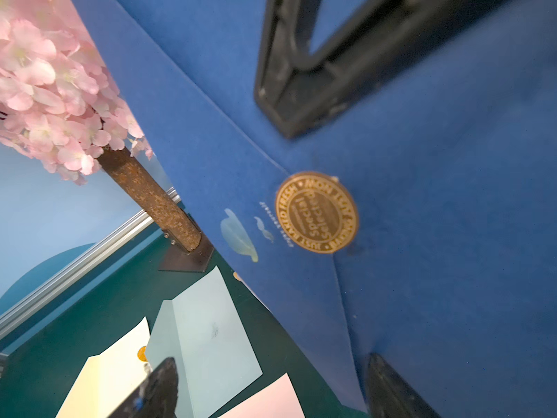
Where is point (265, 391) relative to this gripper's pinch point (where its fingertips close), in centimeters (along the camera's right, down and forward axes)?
(-1.4, 16.5, 19.6)

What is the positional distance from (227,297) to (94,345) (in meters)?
0.301

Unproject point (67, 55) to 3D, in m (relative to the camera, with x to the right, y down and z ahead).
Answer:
(-0.175, -0.118, 0.198)

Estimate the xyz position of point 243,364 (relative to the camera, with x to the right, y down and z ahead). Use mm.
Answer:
(-51, 208, 317)

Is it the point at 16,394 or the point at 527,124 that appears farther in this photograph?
the point at 16,394

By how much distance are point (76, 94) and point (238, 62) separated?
0.240 metres

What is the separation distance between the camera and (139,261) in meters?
0.550

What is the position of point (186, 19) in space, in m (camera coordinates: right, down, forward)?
(-0.026, -0.049, 0.068)

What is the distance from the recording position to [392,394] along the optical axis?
2.63 inches

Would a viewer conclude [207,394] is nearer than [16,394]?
Yes

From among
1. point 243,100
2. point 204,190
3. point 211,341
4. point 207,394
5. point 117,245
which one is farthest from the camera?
point 117,245

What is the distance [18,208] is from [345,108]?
62.8 centimetres

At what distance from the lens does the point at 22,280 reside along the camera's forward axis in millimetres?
471

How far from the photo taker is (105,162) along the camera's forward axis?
34.8cm

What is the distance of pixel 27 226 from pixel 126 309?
244 millimetres

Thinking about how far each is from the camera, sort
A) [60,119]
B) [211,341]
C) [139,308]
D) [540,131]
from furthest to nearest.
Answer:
[139,308]
[211,341]
[60,119]
[540,131]

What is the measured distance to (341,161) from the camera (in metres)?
0.056

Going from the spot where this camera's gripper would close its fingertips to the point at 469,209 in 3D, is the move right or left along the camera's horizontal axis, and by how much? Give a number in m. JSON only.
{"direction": "right", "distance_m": 0.041}

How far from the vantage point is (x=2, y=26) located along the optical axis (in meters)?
0.167

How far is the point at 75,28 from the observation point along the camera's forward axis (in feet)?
0.688

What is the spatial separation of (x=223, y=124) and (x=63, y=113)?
0.986 feet

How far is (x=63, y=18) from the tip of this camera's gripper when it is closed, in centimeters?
29.1

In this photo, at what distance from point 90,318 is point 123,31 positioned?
61.3 cm

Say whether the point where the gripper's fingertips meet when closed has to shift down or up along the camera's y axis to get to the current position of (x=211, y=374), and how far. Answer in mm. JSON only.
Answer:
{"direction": "down", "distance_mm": 169}

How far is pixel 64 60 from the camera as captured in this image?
0.642 feet

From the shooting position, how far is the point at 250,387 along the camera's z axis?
0.971ft
